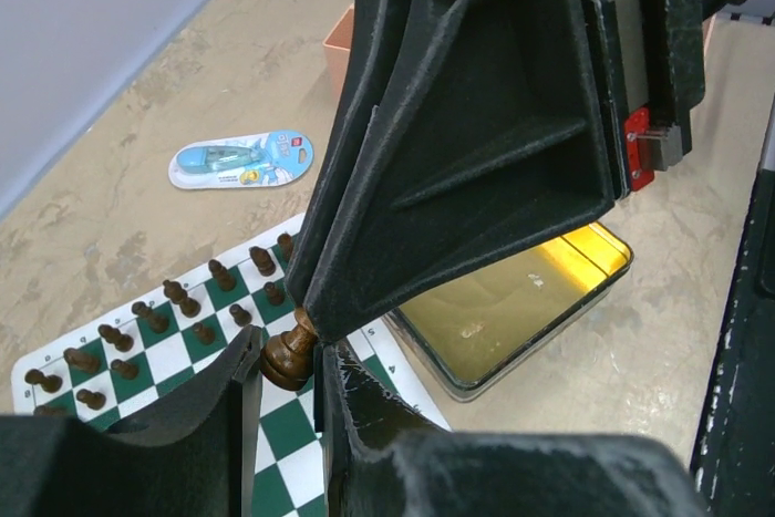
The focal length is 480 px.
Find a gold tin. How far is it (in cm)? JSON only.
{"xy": [478, 322], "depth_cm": 39.8}
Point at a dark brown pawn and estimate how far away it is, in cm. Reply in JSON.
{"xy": [49, 381], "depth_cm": 43.1}
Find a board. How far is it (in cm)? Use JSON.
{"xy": [168, 355], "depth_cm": 43.5}
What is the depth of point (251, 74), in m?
0.612
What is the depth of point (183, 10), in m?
0.717
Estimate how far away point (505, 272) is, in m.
0.416
